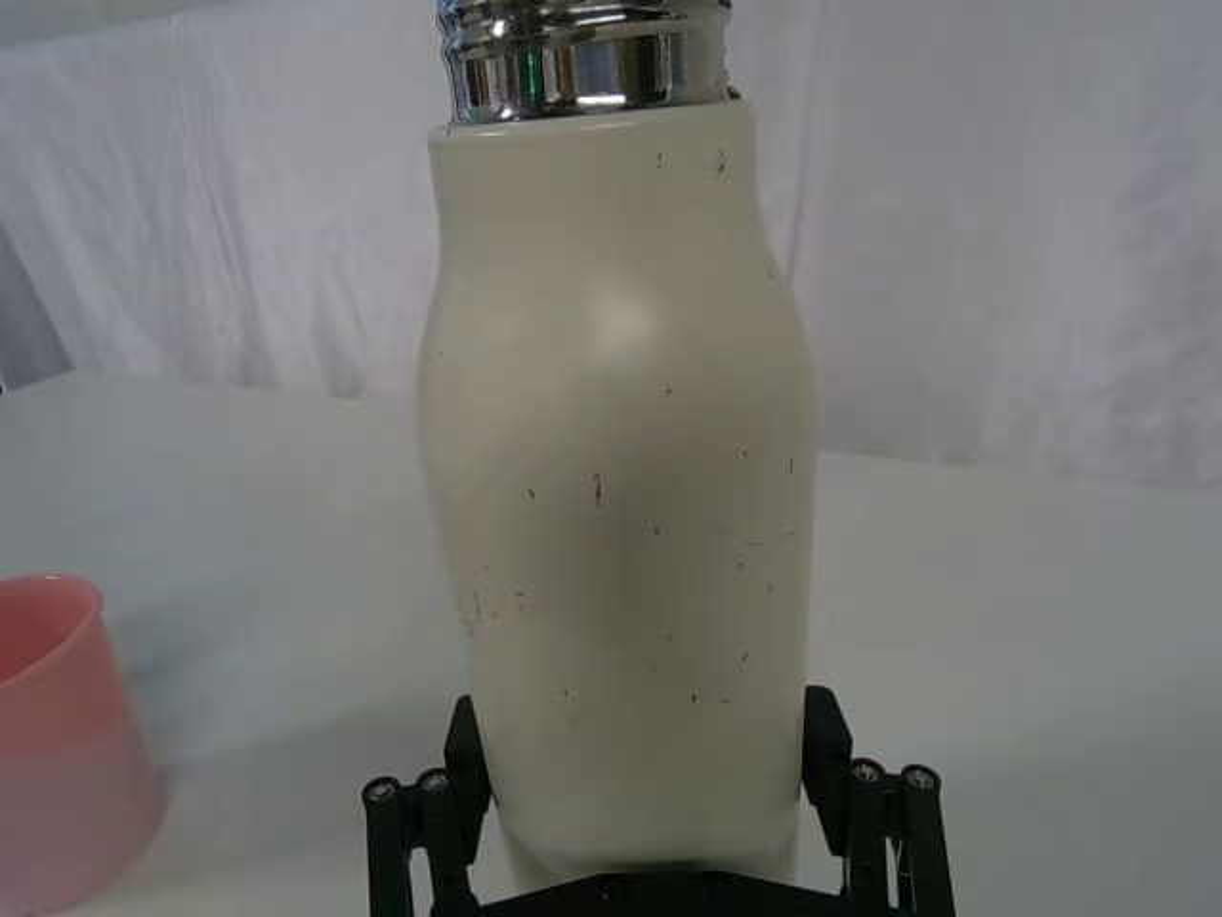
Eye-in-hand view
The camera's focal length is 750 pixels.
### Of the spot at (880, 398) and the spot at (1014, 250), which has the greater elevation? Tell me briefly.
It's the spot at (1014, 250).

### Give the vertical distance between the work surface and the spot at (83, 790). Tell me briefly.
It's 3.7 cm up.

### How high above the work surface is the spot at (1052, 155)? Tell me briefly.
Its height is 17.0 cm.

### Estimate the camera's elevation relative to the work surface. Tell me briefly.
The camera is at 20.2 cm.

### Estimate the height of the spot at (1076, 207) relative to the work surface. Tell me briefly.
Its height is 14.3 cm.

